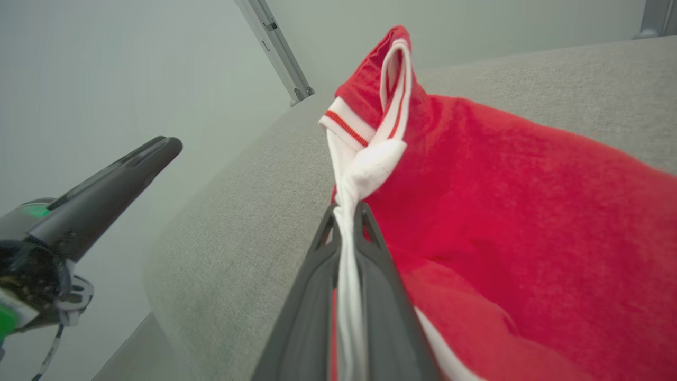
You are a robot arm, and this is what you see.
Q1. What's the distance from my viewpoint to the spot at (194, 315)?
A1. 25.6 cm.

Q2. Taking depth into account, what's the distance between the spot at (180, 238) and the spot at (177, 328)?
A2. 13.4 cm.

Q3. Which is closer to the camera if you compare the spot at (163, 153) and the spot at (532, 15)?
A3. The spot at (163, 153).

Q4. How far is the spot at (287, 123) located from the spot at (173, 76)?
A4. 47.0 cm.

